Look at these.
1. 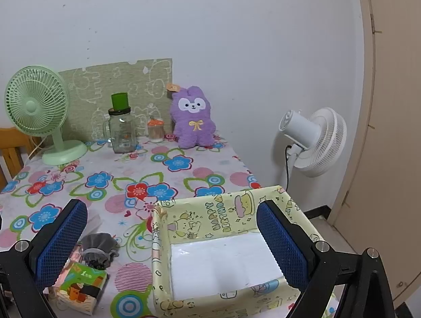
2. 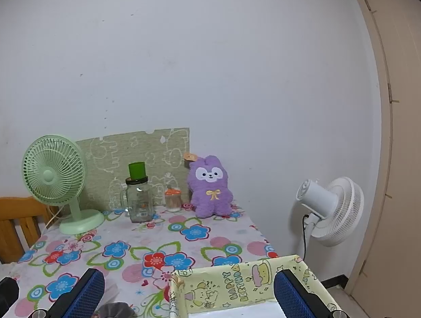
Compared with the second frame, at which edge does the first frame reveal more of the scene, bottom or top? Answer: bottom
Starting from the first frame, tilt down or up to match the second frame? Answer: up
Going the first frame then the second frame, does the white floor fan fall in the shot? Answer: yes
